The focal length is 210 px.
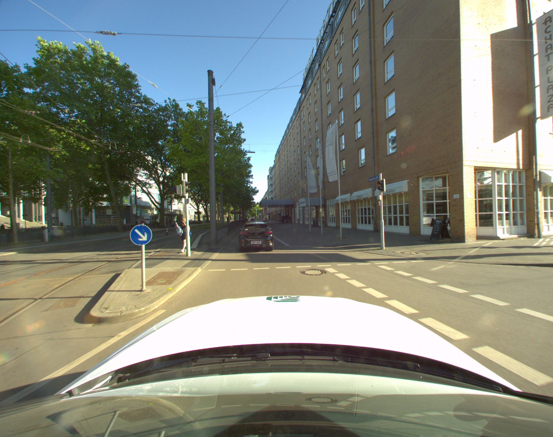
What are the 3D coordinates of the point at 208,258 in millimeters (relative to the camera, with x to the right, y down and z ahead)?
(-2791, 1597, 8073)

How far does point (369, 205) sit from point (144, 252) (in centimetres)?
1731

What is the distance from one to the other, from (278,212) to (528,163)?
211 feet

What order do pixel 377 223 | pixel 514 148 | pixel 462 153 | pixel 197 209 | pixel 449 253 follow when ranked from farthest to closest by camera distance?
pixel 197 209
pixel 377 223
pixel 514 148
pixel 462 153
pixel 449 253

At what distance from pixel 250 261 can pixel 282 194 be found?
56.8 meters

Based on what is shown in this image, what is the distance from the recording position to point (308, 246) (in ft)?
37.2

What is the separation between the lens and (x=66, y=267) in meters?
7.00

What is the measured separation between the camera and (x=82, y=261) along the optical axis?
817cm

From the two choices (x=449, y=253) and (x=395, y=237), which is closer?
(x=449, y=253)

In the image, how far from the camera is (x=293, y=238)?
15750mm

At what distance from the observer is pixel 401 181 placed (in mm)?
14399

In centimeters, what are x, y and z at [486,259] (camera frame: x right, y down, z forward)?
(710, 143, 713)

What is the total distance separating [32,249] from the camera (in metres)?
11.9

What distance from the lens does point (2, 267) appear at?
23.9ft

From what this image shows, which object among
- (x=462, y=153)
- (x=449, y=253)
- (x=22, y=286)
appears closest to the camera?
(x=22, y=286)

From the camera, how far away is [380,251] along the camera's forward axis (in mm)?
9287

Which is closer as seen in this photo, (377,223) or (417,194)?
(417,194)

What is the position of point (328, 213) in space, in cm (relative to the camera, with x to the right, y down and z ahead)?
(668, -52, 2846)

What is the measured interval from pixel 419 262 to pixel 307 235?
11084 millimetres

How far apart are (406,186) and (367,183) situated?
15.3ft

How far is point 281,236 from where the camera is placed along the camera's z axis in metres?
18.0

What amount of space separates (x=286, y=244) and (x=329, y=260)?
535 cm

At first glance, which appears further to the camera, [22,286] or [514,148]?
[514,148]
